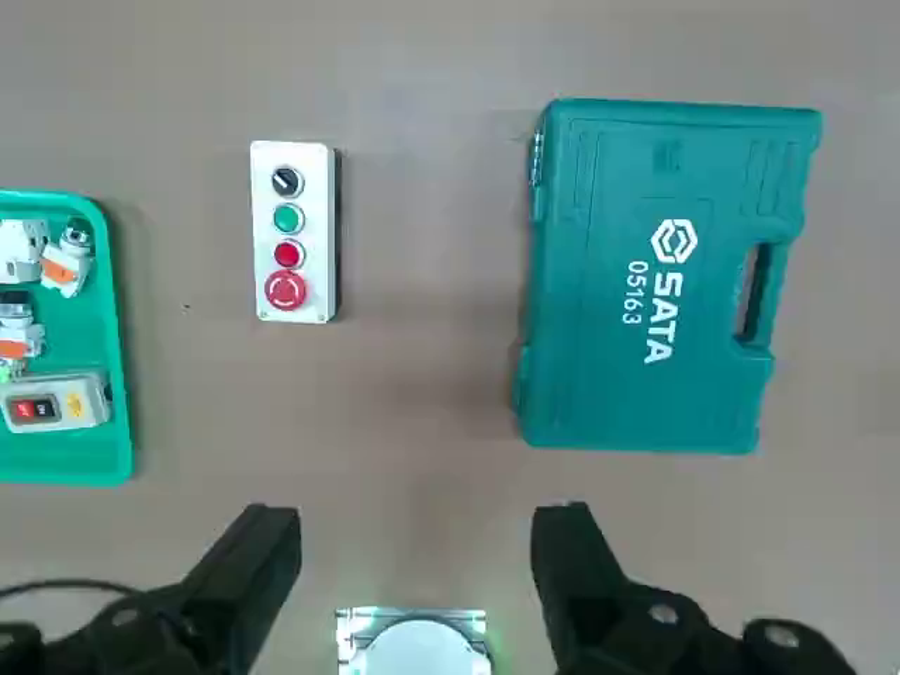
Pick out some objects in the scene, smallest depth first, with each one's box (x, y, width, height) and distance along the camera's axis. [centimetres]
1. green plastic tool case: [515, 100, 306, 354]; 50.6 cm
2. green plastic tray: [0, 190, 134, 297]; 60.6 cm

